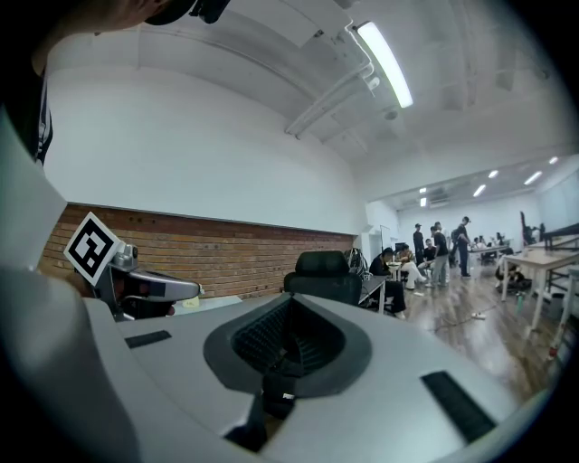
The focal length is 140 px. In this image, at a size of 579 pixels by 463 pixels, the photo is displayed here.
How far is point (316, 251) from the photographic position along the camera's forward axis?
3.078 feet

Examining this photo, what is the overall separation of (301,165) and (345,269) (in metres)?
1.43

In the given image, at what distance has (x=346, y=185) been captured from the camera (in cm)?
245.6

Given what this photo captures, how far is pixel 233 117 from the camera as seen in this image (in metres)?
1.15

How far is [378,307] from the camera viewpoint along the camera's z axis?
182.4cm

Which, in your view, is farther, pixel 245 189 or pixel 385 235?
pixel 385 235

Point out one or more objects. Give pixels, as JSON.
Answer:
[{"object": "small white tag", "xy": [287, 395]}]

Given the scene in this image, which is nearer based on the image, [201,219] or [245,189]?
[201,219]

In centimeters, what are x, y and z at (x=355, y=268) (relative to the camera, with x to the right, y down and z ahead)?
(66.5, 40.3, 129.9)

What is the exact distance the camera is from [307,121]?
1.46 meters

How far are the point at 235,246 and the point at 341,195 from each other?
1.90 m

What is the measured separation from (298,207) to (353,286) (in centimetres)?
103.9

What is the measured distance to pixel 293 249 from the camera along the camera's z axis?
1609 millimetres

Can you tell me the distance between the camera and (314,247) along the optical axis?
6.051 ft

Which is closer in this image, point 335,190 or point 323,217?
point 323,217

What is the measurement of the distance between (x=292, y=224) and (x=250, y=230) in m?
0.46

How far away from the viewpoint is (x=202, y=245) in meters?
1.00

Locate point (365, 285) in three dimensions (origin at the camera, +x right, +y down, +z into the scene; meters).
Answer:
(0.814, 0.608, 1.300)
